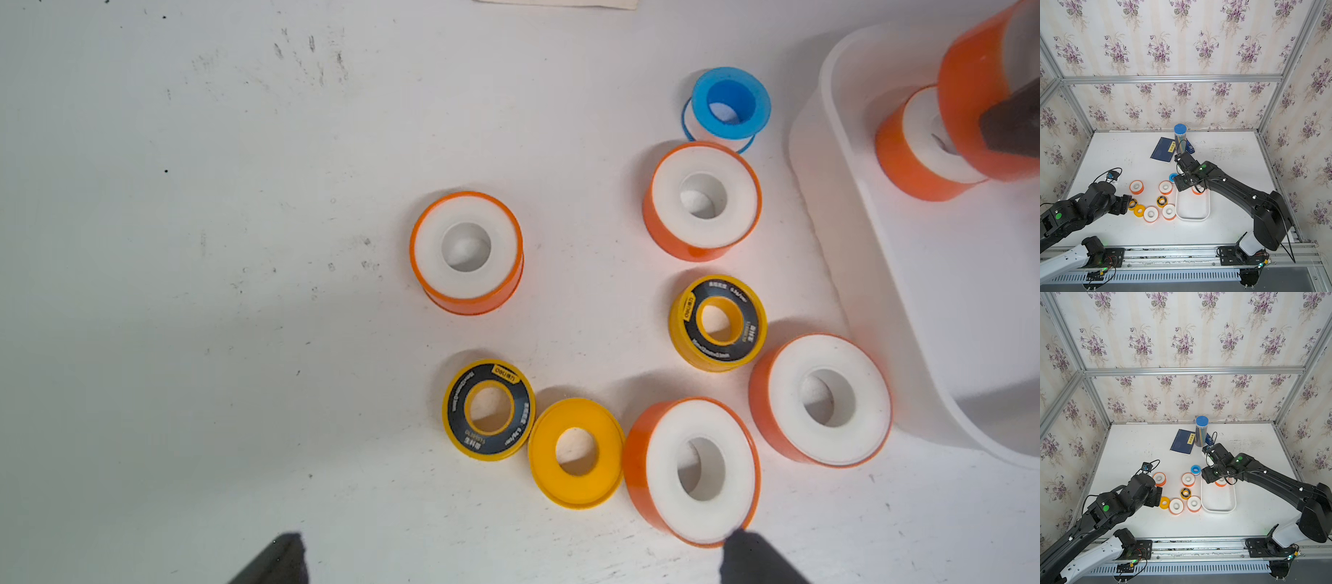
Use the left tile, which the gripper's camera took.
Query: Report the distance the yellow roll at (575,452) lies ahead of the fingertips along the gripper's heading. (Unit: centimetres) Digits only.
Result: 15.5
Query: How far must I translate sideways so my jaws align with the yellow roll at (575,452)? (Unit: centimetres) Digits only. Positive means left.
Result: -2.6
